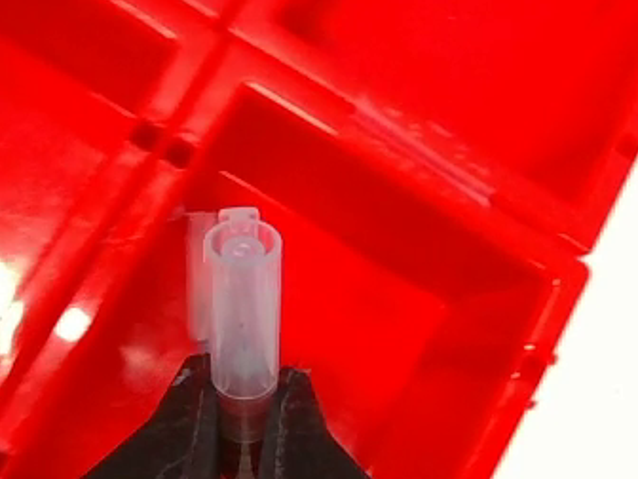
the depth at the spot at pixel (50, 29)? 22.8 centimeters
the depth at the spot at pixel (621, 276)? 30.1 centimeters
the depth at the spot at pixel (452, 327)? 25.8 centimeters
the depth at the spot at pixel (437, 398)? 23.5 centimeters
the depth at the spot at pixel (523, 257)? 20.6 centimeters
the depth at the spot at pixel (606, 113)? 23.9 centimeters
